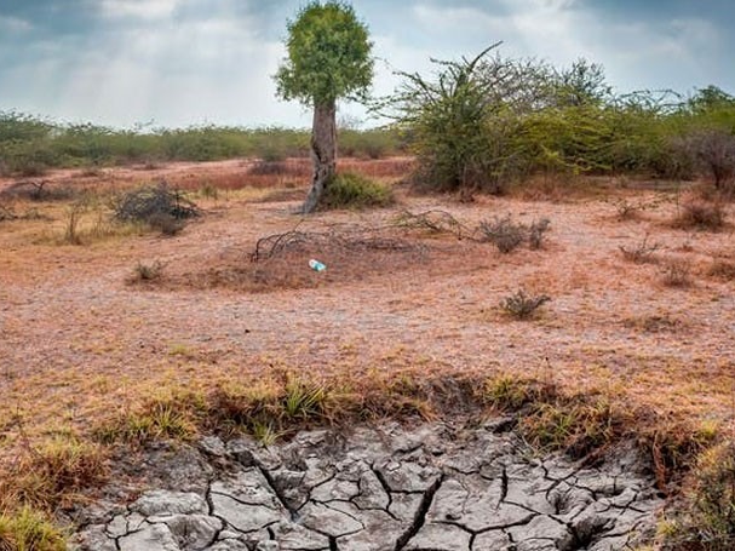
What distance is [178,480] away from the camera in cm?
367

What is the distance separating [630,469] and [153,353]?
3074mm

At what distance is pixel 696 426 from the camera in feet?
12.6

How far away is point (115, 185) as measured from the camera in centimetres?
1897

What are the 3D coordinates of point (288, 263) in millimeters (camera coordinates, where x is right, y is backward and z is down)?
(-810, -8198, -125)

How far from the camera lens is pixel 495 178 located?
580 inches

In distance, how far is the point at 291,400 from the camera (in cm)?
430

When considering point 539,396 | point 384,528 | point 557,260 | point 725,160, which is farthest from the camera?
point 725,160

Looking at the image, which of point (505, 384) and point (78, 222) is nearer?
point (505, 384)

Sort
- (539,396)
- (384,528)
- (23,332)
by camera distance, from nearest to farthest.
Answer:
1. (384,528)
2. (539,396)
3. (23,332)

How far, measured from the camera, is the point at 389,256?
864 centimetres

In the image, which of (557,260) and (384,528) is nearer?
(384,528)

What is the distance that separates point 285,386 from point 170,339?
58.7 inches

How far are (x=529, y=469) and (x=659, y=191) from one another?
478 inches

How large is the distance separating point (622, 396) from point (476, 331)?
151cm

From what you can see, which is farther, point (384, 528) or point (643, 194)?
point (643, 194)

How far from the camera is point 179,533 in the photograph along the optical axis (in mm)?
3288

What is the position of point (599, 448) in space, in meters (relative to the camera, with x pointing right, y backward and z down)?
(1.14, -3.92, 0.85)

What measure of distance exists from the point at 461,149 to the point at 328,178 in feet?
9.22

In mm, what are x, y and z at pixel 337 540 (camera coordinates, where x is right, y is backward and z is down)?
(-130, -3417, 1137)

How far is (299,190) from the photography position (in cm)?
1666

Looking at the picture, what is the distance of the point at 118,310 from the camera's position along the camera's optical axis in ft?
21.3

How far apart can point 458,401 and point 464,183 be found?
990 centimetres
